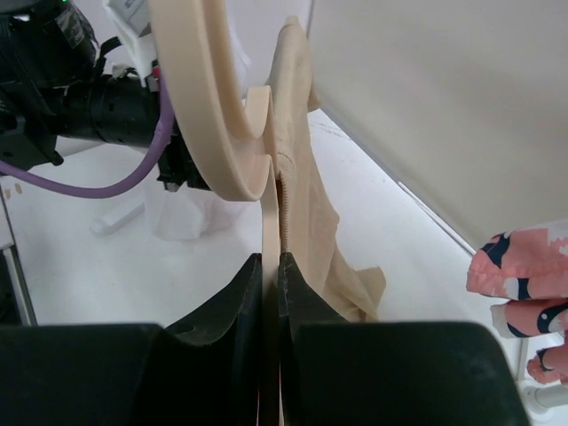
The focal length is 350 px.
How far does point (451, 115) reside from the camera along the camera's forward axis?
618 mm

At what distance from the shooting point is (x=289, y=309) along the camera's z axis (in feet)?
0.282

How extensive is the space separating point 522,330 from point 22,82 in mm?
437

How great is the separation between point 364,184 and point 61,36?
612 mm

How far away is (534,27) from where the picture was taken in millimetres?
461

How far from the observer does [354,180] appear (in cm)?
75.4

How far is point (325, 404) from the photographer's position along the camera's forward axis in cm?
2.9

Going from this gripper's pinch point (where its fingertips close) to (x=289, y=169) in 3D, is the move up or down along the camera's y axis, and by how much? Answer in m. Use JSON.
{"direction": "up", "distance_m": 0.040}

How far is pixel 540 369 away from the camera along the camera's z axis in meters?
0.314

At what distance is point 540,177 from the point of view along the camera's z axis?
53.2 centimetres

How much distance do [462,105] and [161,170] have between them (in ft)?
1.739

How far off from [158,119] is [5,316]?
1.567 feet

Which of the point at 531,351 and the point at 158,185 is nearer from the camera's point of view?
the point at 158,185

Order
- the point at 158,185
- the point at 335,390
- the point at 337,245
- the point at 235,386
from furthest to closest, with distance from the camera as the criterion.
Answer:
1. the point at 337,245
2. the point at 158,185
3. the point at 235,386
4. the point at 335,390

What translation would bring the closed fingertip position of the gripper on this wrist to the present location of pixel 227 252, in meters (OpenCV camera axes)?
(-0.098, 0.047, 0.477)

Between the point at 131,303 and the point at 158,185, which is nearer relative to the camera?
the point at 158,185

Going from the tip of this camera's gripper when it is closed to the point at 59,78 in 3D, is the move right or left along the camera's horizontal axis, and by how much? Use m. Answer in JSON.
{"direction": "left", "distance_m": 0.156}

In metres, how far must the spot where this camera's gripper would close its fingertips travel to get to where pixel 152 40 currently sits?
0.170

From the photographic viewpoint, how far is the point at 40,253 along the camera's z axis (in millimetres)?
590

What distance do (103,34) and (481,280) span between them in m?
0.680

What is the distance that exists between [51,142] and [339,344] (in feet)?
1.084

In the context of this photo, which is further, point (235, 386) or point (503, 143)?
point (503, 143)

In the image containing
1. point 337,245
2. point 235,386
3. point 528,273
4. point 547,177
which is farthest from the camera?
point 337,245

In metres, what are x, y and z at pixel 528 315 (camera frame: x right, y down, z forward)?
(0.201, 0.083, 0.287)

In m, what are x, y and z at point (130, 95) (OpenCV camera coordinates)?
(-0.117, -0.090, 0.260)

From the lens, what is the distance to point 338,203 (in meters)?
0.714

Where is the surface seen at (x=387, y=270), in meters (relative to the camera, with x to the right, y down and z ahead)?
(0.184, 0.099, 0.635)
